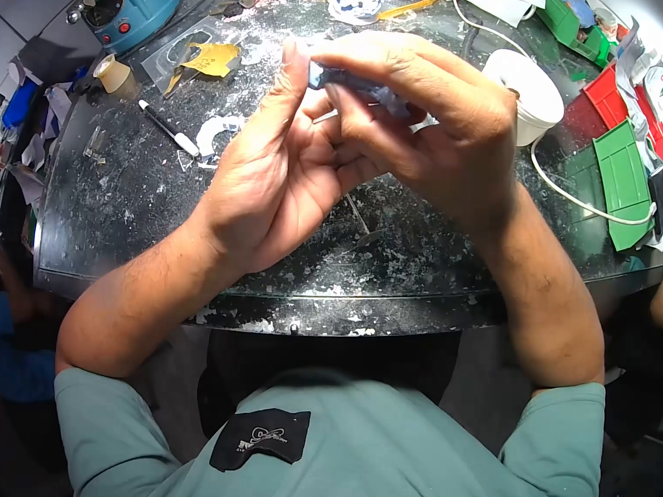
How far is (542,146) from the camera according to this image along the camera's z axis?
223 millimetres

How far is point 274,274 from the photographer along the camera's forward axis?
0.214 meters

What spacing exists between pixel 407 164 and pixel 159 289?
0.165 m

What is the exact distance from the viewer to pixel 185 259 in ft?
0.475

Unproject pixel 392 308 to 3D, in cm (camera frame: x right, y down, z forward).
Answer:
(5.0, 4.9, 21.1)

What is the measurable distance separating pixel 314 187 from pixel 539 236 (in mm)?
158

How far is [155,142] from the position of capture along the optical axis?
0.756 ft

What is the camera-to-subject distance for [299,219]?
0.165 metres

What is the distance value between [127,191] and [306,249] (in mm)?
215

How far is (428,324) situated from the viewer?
0.208 m

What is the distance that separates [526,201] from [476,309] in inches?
4.23

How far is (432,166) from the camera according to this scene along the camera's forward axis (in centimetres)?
11.5

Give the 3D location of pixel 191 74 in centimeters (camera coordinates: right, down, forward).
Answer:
(-16.9, -21.0, 23.7)

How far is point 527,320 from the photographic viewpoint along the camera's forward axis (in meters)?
0.164

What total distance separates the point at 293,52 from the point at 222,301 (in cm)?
19.6

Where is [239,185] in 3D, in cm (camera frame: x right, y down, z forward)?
(-4.5, -3.1, 12.2)

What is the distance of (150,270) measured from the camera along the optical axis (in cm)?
14.3
